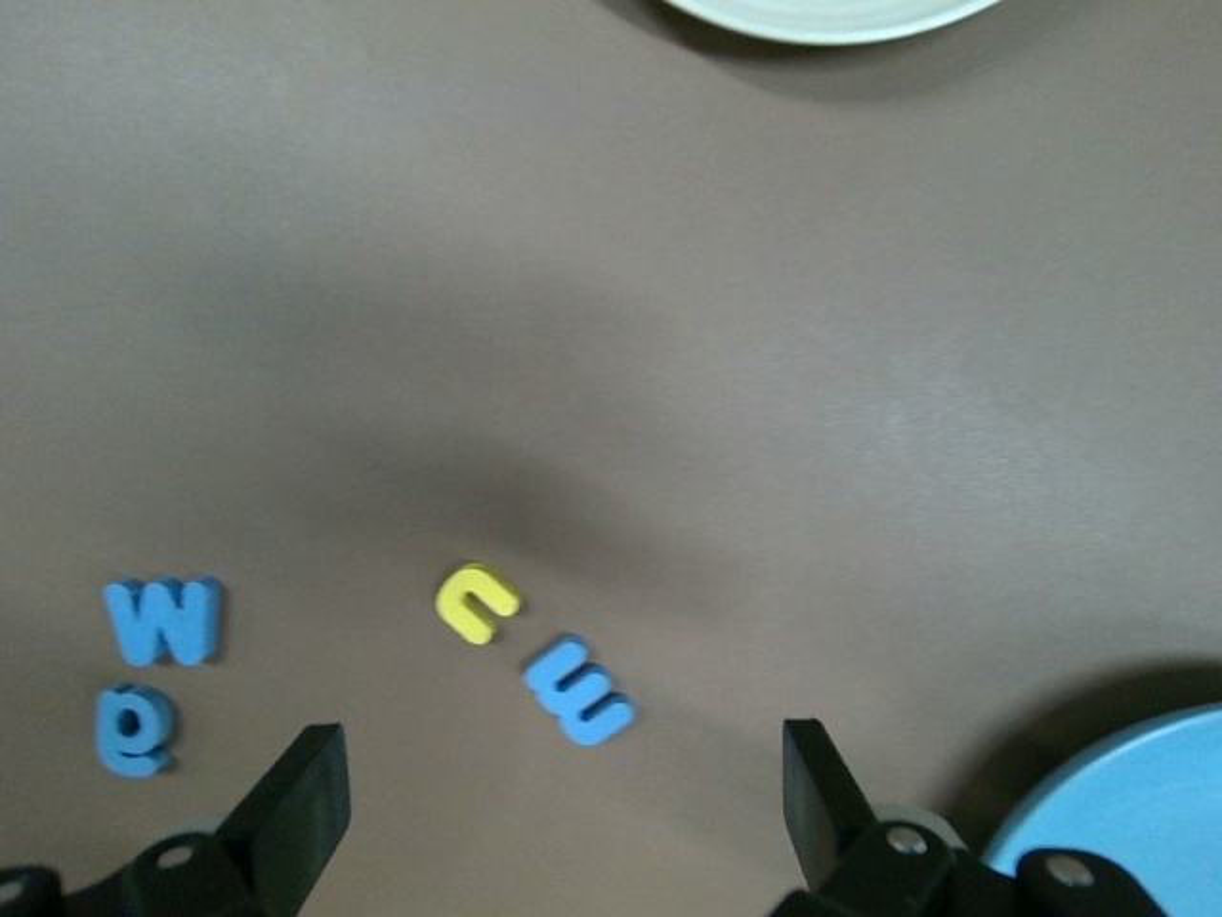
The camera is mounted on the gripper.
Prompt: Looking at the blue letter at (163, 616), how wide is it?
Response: About 3.8 cm

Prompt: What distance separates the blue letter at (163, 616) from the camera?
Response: About 26.4 cm

